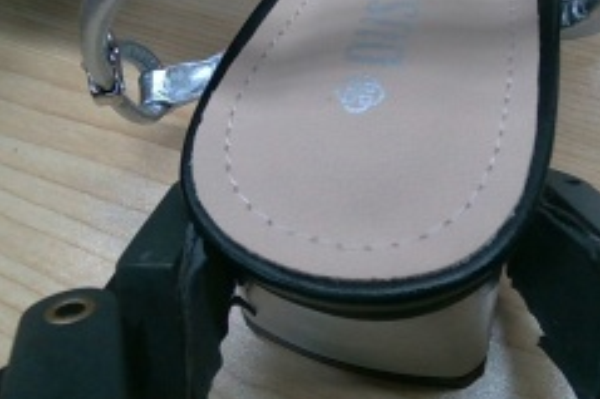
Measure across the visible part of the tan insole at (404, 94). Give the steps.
True span: about 5.0 cm
Opposite edges: (220, 87), (536, 100)
Apparent span = sqrt((536 - 220)^2 + (100 - 87)^2) = 316 px
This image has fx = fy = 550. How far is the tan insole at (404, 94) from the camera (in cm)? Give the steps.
Distance from the camera = focal length * true span / apparent span = 550 * 5.0 / 316 = 8.7 cm
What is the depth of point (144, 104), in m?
0.13
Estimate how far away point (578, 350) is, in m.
0.07
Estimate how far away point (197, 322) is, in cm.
7.1
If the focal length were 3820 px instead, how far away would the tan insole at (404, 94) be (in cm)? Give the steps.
Distance from the camera = focal length * true span / apparent span = 3820 * 5.0 / 316 = 60.4 cm
